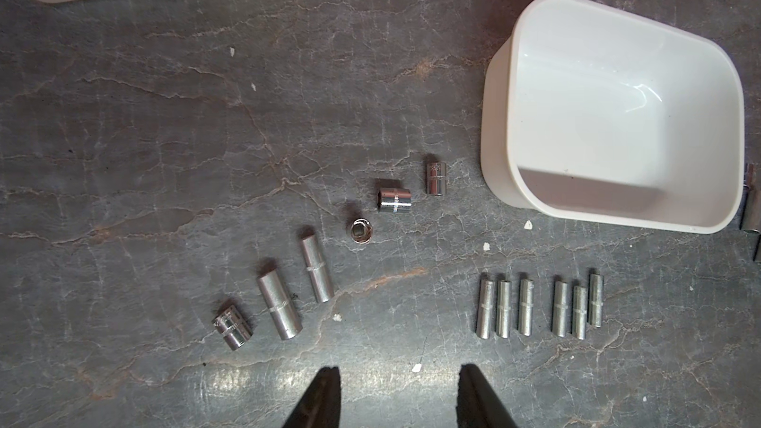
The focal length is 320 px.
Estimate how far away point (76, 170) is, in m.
0.22
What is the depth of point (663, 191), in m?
0.34
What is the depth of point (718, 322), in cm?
36.5
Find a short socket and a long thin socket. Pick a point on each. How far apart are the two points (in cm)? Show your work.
Short socket: at (393, 196), depth ≈ 25.6 cm
Long thin socket: at (276, 296), depth ≈ 23.2 cm
Difference across the image ≈ 10.9 cm
Depth difference = 25.6 − 23.2 = 2.4 cm
Straight-line distance = √(difference across the image² + depth difference²) = √(10.9² + 2.4²) = 11.2 cm
